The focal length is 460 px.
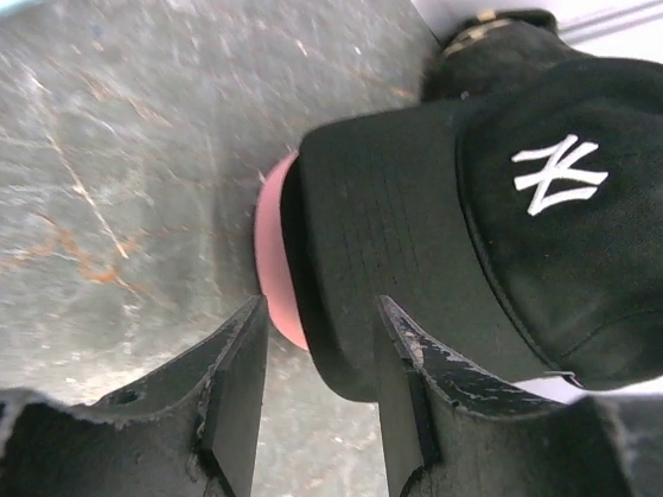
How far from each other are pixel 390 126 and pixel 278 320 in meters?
0.131

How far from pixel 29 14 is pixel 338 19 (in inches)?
11.63

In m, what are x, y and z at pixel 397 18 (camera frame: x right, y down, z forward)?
(0.081, -0.281, 0.563)

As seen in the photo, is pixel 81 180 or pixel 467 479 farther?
pixel 81 180

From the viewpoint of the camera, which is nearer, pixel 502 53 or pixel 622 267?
pixel 622 267

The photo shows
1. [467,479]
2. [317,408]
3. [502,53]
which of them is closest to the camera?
[467,479]

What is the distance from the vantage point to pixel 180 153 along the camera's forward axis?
246 millimetres

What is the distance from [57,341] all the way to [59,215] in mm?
51

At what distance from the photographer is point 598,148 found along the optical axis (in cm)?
19.4

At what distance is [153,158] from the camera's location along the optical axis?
230 mm

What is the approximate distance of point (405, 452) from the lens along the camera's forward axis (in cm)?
8.6

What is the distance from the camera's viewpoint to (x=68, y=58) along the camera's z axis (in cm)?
19.5

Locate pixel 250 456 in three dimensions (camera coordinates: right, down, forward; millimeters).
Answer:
(-19, 49, 109)

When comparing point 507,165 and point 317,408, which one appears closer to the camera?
point 507,165

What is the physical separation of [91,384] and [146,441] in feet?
0.558

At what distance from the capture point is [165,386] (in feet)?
0.259

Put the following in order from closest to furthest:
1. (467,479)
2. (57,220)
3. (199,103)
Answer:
(467,479) → (57,220) → (199,103)

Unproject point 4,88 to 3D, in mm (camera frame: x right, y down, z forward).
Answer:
(-125, -61, 173)

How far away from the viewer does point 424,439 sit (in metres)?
0.070

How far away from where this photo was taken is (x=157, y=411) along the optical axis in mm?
62

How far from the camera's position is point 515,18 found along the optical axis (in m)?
0.685

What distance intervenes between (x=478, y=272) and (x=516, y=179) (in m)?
0.044

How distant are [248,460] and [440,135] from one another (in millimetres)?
178
